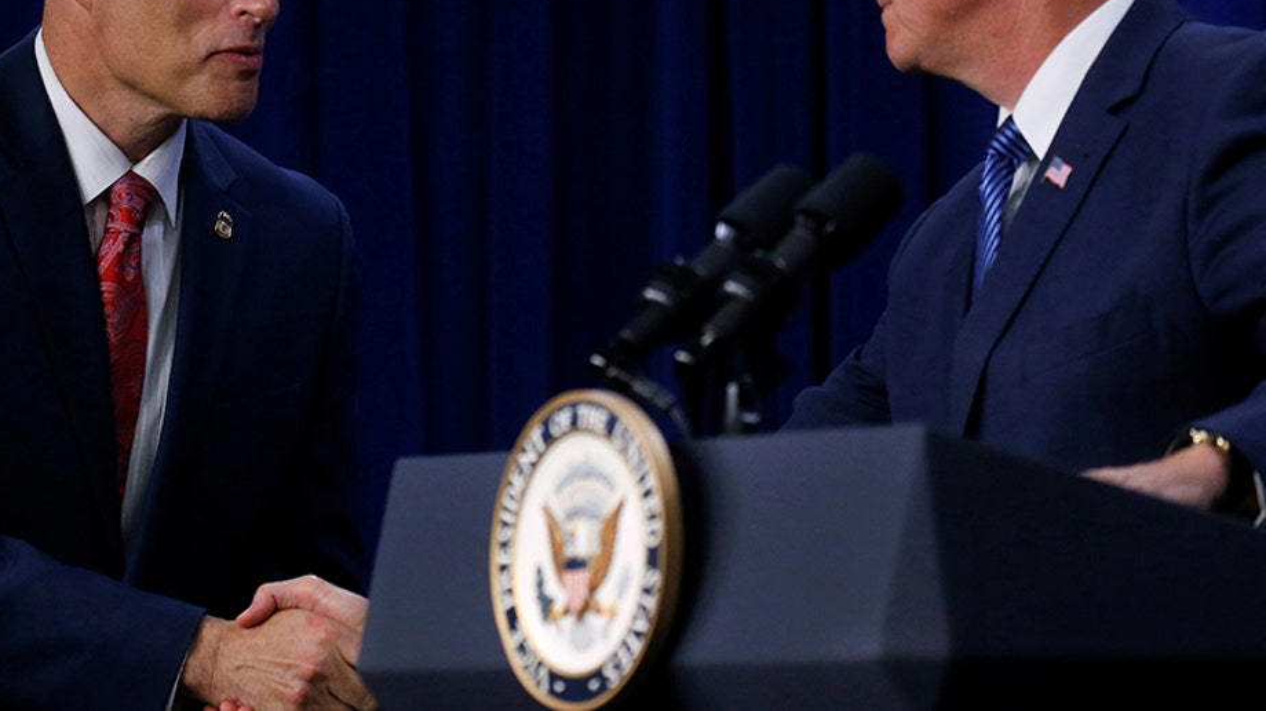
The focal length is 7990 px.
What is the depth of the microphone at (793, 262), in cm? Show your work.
Opposite edges: (690, 365), (890, 165)
Real span across the view: about 17.4 cm
Span in pixels = sqrt((890 - 690)^2 + (365 - 165)^2) = 283 px
Distance = focal length * real span / span in pixels = 7990 * 17.4 / 283 = 491.3 cm
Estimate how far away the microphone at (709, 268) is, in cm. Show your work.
Opposite edges: (792, 165), (603, 371)
Real span across the view: about 17.2 cm
Span in pixels = sqrt((792 - 603)^2 + (371 - 165)^2) = 280 px
Distance = focal length * real span / span in pixels = 7990 * 17.2 / 280 = 490.8 cm
